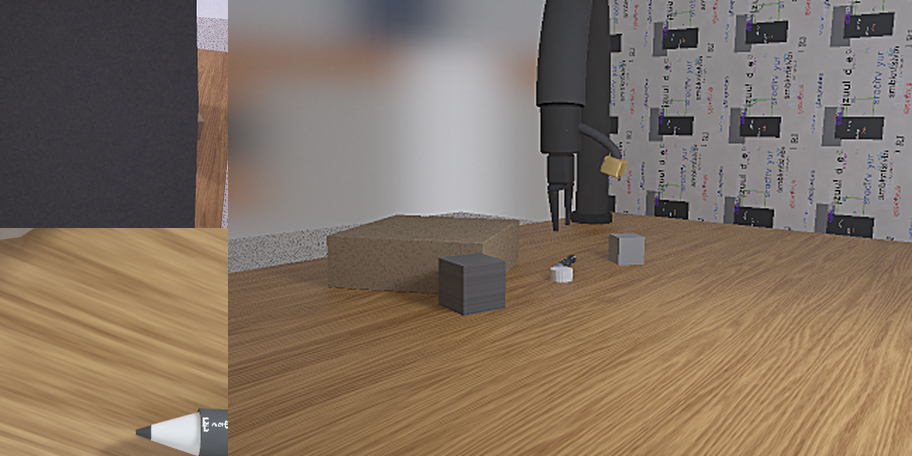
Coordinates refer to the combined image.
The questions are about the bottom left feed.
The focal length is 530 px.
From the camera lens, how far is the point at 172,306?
126 mm

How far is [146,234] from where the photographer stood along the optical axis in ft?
0.404

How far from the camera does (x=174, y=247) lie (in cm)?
12.3

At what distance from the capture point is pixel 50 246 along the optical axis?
12.5 cm

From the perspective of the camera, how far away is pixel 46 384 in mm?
132

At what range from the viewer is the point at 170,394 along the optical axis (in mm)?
131
